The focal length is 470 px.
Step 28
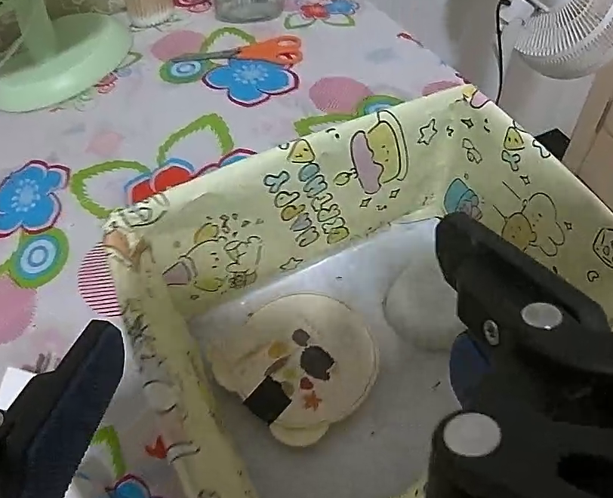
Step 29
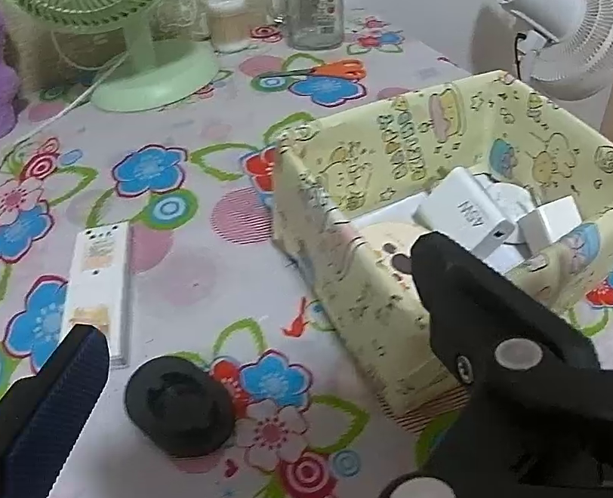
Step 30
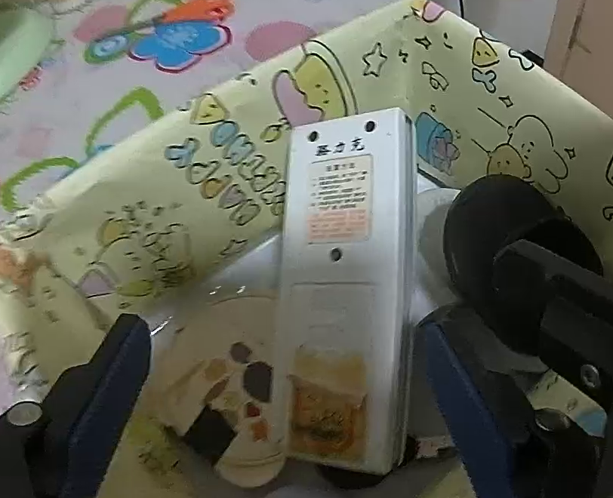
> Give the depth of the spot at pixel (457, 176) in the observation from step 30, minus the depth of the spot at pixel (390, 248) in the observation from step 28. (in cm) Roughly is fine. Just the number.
-6
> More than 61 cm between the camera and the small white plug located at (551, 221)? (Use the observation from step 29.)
no
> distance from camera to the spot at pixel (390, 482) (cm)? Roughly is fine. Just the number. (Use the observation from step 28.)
20
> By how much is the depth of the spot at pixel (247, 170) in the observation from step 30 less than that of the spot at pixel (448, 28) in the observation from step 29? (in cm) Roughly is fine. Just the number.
62
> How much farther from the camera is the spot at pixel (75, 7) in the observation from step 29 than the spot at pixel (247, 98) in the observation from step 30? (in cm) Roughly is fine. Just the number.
21
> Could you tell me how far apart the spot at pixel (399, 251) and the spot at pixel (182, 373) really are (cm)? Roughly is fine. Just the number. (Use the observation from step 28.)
15
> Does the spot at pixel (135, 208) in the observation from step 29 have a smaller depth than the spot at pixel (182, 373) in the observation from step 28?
no
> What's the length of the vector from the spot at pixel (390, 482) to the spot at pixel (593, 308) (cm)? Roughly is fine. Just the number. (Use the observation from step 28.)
16
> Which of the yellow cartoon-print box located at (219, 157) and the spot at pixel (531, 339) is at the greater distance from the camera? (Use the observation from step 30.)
yellow cartoon-print box located at (219, 157)
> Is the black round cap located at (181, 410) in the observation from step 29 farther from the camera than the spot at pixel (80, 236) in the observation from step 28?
no
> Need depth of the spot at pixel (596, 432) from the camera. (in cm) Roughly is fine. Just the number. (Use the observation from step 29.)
5
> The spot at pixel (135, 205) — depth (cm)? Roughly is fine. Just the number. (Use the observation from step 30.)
15
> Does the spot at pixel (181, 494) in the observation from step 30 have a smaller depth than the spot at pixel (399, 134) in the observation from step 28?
yes
